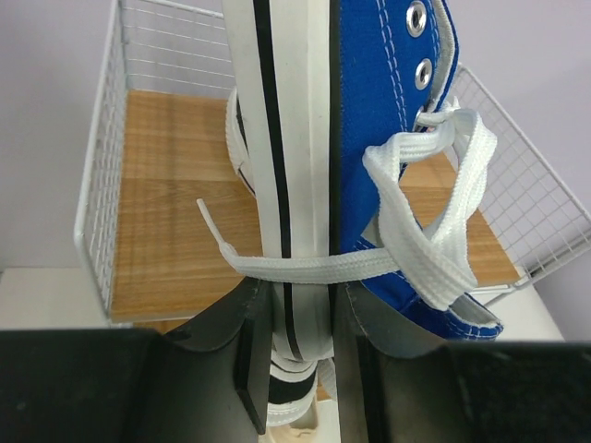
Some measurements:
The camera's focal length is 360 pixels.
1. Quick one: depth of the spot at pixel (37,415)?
3.0 cm
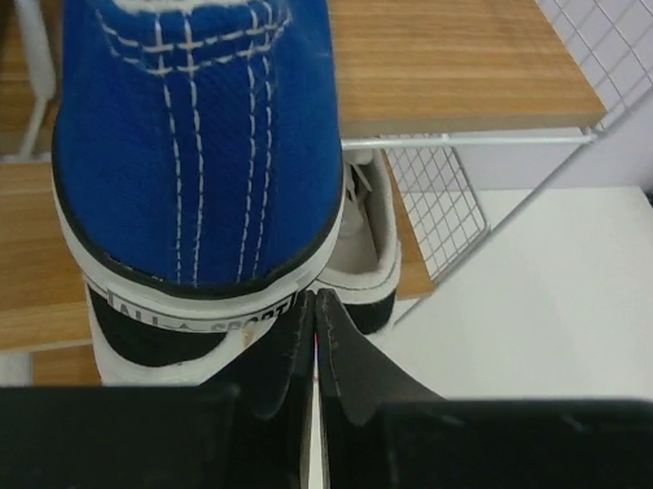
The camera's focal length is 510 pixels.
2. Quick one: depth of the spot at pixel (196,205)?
8.6 cm
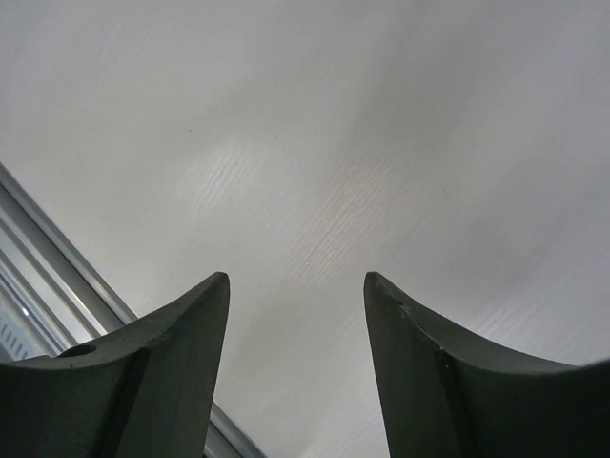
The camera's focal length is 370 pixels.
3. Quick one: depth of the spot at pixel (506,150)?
24.2 cm
